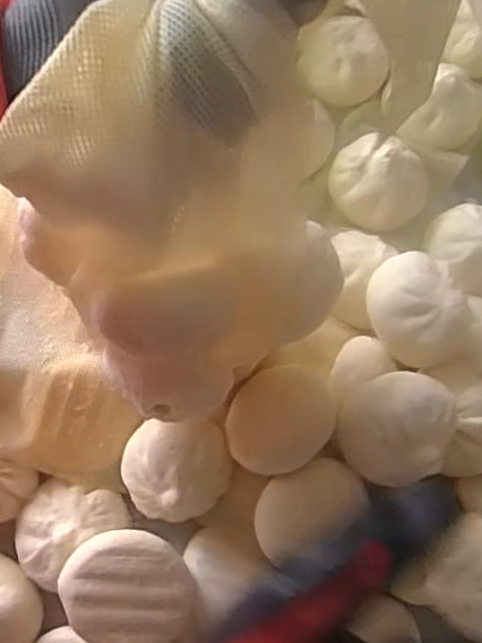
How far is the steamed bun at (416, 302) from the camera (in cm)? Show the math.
Opposite edges: (416, 251), (416, 368)
True span ≈ 7.9 cm
Span in pixels = 368 - 251 = 117 px
Focal length ≈ 650 px
Depth = focal length * true span / span in pixels = 650 * 7.9 / 117 = 43.9 cm
